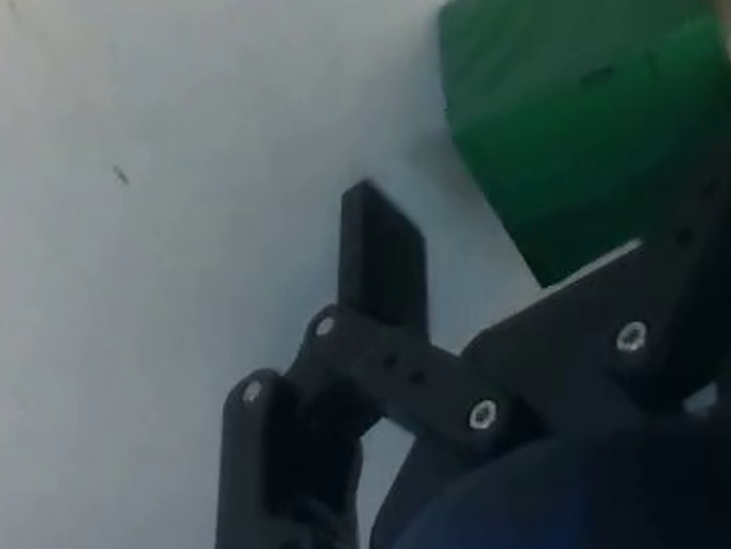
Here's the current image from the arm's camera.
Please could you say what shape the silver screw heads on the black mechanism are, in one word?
Round

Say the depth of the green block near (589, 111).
210 millimeters

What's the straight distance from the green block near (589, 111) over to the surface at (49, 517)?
220 millimeters

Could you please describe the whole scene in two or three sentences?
A black robotic gripper with jointed links and silver screws reaches in from the lower part of the view over a plain, pale surface. A green, box-like object is partly visible at the upper right, and a small dark mark can be seen on the surface at the left. The picture is dim and a little blurry.

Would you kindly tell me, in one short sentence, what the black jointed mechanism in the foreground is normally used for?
It is normally used for gripping and holding objects.

